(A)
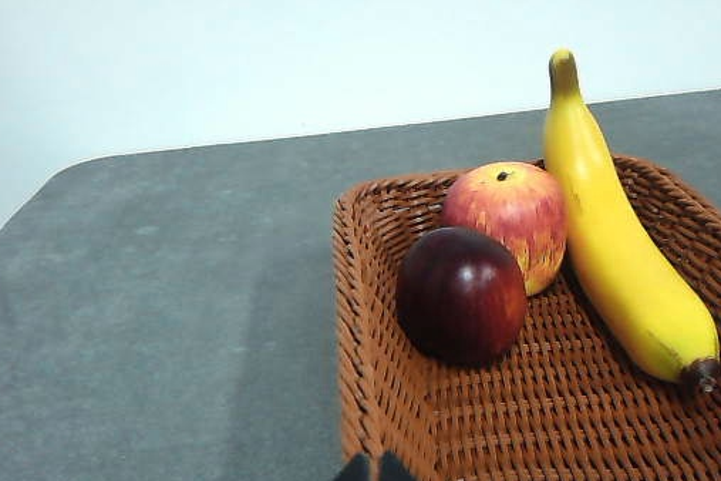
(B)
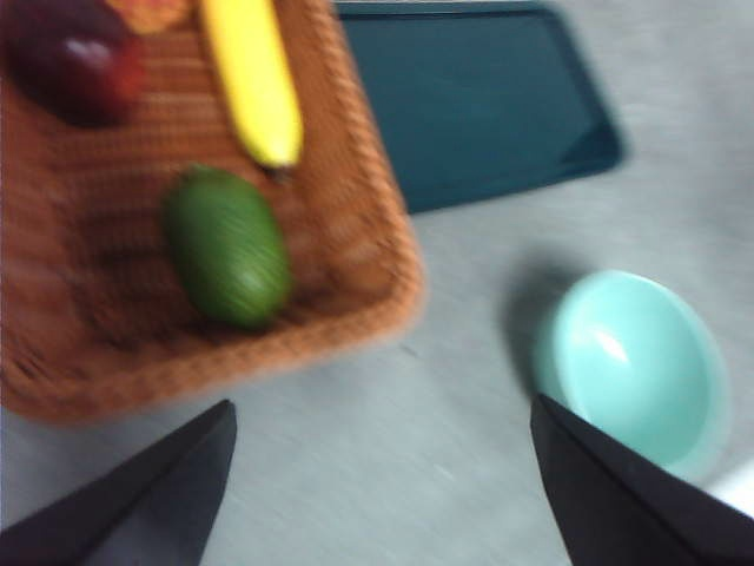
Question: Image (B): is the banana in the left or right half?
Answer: left

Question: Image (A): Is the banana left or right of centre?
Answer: right

